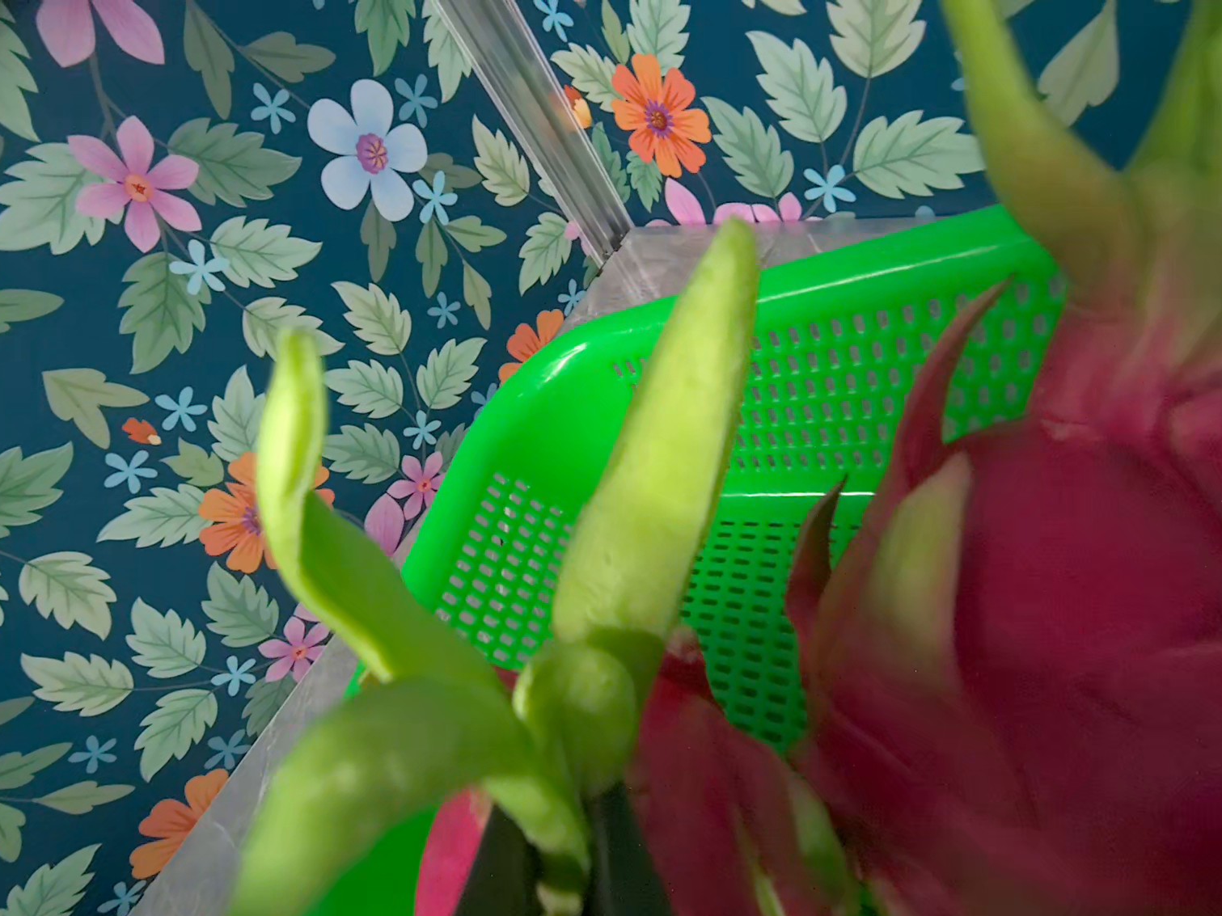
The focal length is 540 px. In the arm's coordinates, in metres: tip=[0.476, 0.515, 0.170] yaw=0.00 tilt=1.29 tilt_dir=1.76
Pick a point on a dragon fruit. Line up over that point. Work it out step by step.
Dragon fruit: pixel (1134, 547)
Where the gripper would land: (551, 781)
Offset right in the picture ≈ 0.096 m
Offset up in the picture ≈ 0.022 m
Picture right, in the arm's axes = (cos(yaw), sin(yaw)) = (cos(0.00), sin(0.00)) = (1.000, 0.000)
Picture up, in the arm's axes = (-sin(yaw), cos(yaw)) = (0.000, 1.000)
Move = offset right × picture right + offset up × picture up = 0.096 × (1.000, 0.000) + 0.022 × (0.000, 1.000) = (0.096, 0.022) m
Goal = tip + move = (0.476, 0.515) + (0.096, 0.022) = (0.572, 0.537) m
Length of the move = √(0.096² + 0.022²) = 0.098 m
Lined up before moving (within 0.02 m)? 0.098 ≥ 0.02, so no
